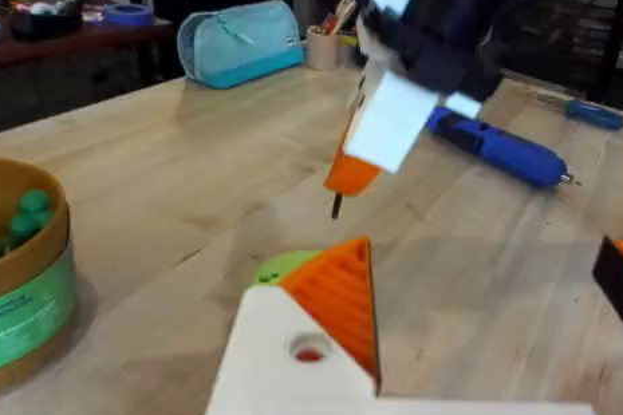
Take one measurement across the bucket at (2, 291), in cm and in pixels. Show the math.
Physical size ~ 14.6 cm
Opposite edges: (12, 161), (12, 383)
Size in pixels = 383 - 161 = 222 px
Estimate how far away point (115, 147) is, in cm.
55.8
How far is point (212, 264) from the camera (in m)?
0.416
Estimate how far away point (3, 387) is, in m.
0.300
